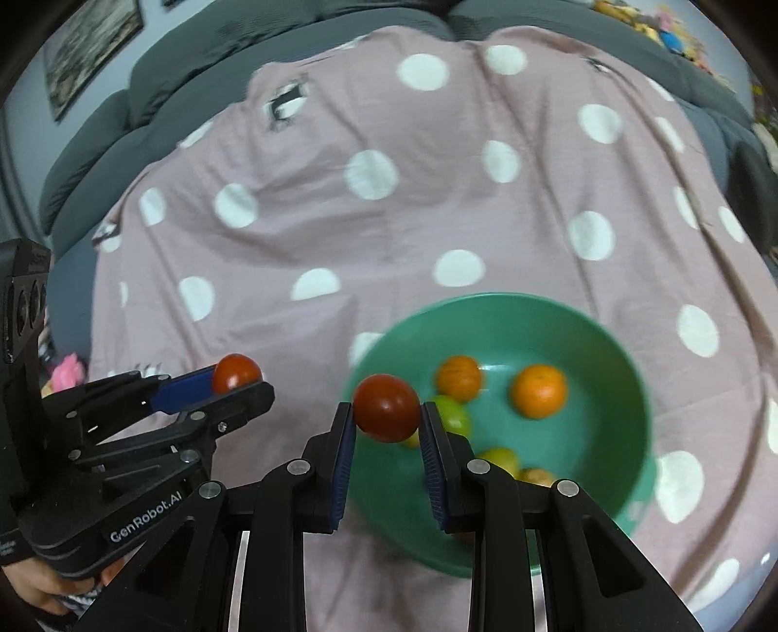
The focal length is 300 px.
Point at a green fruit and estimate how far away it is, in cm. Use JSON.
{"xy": [455, 417], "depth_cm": 21.6}
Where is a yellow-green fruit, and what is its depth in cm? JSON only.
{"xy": [498, 453], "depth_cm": 18.6}
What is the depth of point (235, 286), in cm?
41.2
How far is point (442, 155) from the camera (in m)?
0.358
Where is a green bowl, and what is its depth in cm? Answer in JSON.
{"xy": [595, 442], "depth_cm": 18.1}
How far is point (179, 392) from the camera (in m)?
0.130
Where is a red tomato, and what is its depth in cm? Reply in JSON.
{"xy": [387, 413], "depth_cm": 11.0}
